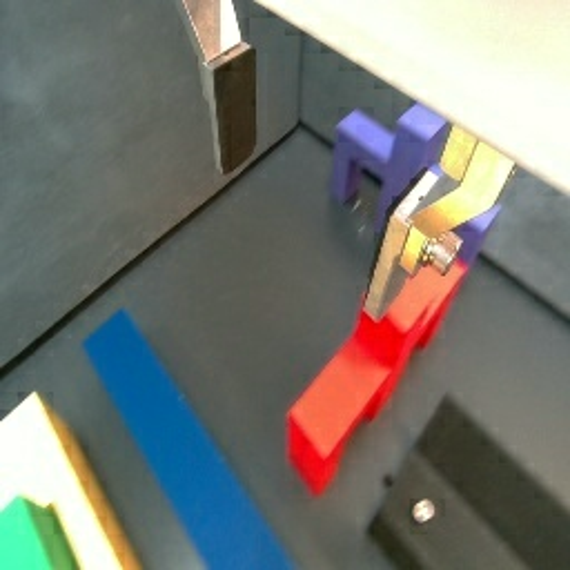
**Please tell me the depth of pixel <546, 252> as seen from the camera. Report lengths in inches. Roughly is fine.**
12 in

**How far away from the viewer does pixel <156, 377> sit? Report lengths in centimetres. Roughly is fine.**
25 cm

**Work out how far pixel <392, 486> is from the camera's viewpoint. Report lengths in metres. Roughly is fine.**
0.25 m

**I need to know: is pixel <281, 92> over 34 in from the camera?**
No

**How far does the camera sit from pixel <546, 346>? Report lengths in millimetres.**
303 mm

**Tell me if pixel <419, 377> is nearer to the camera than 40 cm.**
Yes

